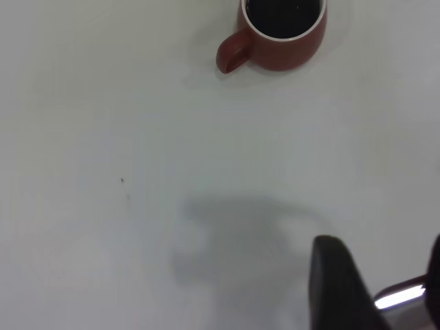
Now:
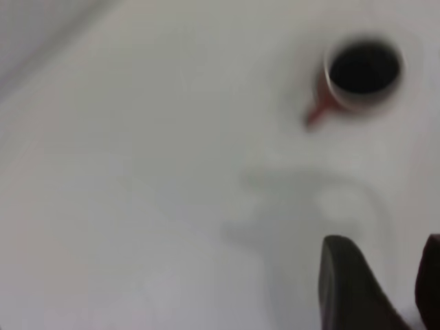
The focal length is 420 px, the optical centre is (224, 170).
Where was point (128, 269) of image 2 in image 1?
[108, 133]
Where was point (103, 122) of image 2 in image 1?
out of view
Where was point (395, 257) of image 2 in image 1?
[405, 197]
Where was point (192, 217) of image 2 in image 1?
[198, 98]
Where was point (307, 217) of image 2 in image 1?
[324, 131]
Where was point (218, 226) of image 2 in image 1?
[224, 115]
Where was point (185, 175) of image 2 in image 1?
[204, 50]
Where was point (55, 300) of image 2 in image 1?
[13, 145]
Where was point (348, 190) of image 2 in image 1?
[378, 114]
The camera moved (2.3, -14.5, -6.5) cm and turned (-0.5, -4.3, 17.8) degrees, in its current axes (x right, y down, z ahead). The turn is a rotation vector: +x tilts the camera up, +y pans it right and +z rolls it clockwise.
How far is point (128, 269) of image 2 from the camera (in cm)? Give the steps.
Match in image 1: (108, 133)
Lens distortion: small
With the camera's turn undone = (108, 133) rotated by (0.5, 4.3, -17.8) degrees = (135, 162)
Disparity in y = 162 - 269 = -107 px
Pixels from centre = 162 - 170 = -8 px
Depth = (focal length · move down - pixels from centre · move ahead) / disparity = (420 · (-14.5) - (-8) · (-6.5)) / (-107) = (-6090 - 52) / (-107) = -6142 / (-107) = 57.4 cm
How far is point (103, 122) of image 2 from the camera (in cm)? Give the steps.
Match in image 1: out of view, so can't triangulate
Depth ≈ 59.0 cm
